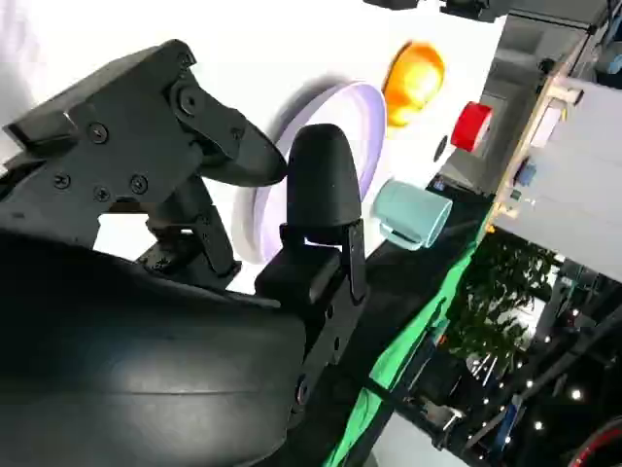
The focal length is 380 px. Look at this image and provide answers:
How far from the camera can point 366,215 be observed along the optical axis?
0.563 meters

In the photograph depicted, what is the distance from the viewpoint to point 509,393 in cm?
415.1

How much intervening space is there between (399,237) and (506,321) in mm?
3845

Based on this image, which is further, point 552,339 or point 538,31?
point 552,339

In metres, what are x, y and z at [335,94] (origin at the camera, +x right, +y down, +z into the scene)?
(0.019, -0.111, 0.298)

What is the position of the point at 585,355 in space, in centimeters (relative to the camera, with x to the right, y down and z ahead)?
(278.2, 120.2, 381.9)

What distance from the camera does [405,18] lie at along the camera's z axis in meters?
0.383

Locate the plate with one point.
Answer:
(340, 122)

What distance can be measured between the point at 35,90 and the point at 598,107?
2343mm

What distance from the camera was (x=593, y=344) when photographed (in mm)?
3777

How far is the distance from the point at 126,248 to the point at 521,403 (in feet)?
16.062

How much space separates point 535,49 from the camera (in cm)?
205.2

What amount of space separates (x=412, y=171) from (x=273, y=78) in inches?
17.45

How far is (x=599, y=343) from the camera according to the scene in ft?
12.304

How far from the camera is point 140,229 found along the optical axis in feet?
0.772

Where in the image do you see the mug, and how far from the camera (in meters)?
(414, 213), 0.547 meters

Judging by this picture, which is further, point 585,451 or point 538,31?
point 585,451

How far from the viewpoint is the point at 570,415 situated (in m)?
3.890

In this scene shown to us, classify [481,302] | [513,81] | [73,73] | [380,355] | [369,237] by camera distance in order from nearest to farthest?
[73,73] → [369,237] → [380,355] → [513,81] → [481,302]
